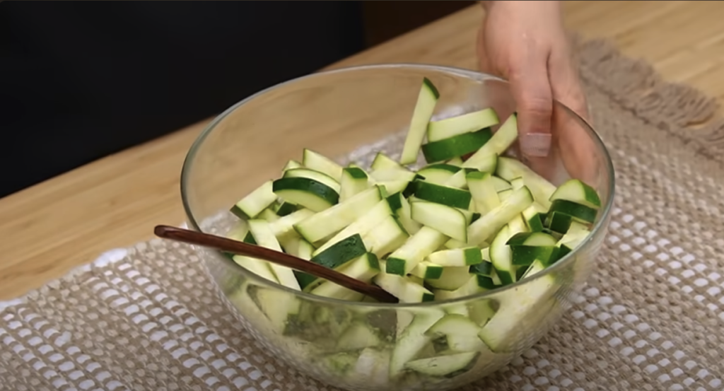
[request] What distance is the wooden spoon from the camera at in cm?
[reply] 70.7 cm
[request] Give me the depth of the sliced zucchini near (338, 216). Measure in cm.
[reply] 77.3 cm
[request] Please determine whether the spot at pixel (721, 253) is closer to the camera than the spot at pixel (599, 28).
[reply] yes
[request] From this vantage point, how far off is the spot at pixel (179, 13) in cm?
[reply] 106.8 cm
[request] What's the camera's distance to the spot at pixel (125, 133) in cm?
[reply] 109.1 cm
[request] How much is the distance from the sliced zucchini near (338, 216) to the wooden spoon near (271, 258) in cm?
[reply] 7.8 cm
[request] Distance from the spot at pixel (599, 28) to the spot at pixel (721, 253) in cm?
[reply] 31.5 cm
